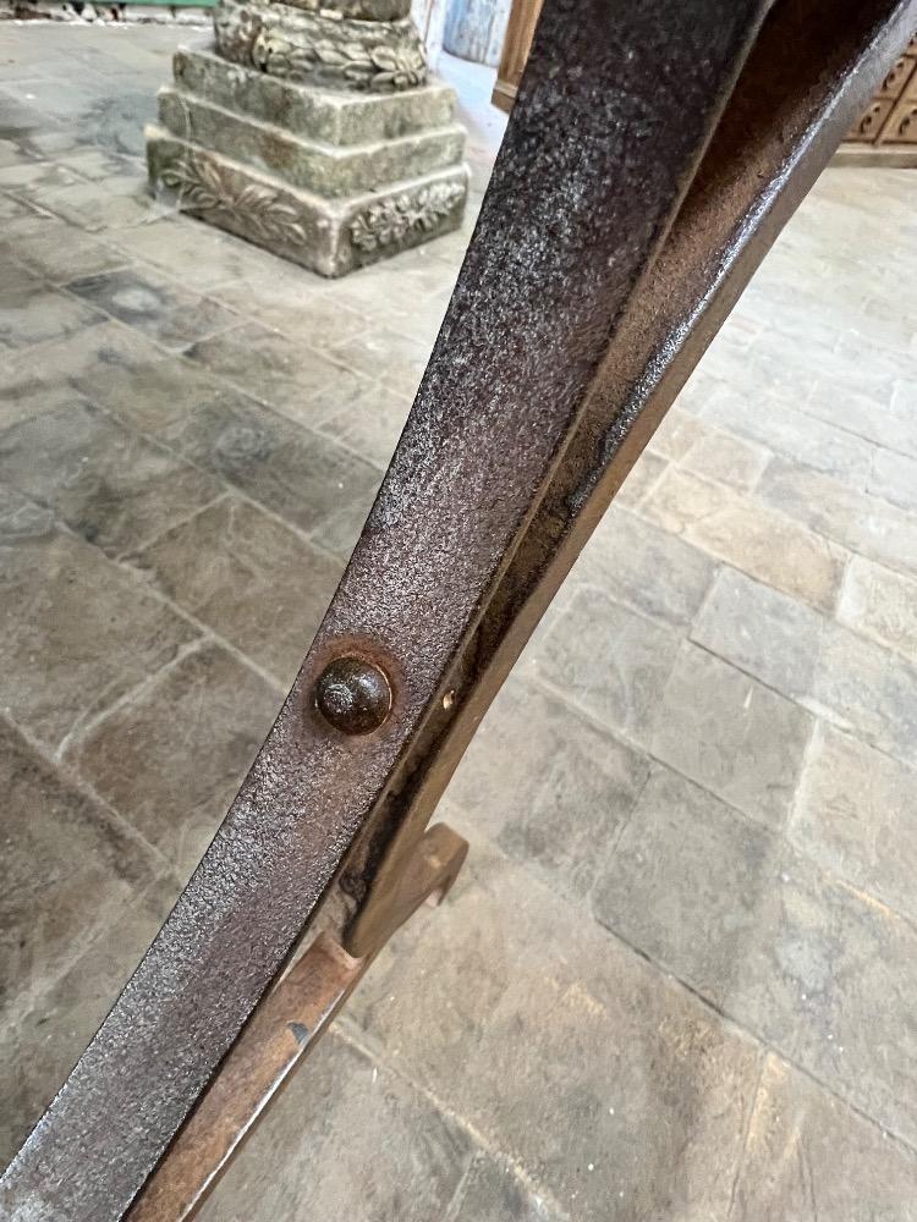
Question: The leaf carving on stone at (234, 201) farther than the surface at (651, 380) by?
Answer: 133.9 cm

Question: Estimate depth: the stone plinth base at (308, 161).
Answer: 169.8 cm

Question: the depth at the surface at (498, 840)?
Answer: 102.2 cm

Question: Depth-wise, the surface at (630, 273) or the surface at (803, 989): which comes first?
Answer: the surface at (630, 273)

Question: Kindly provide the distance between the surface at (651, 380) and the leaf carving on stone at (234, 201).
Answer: 160.1 cm

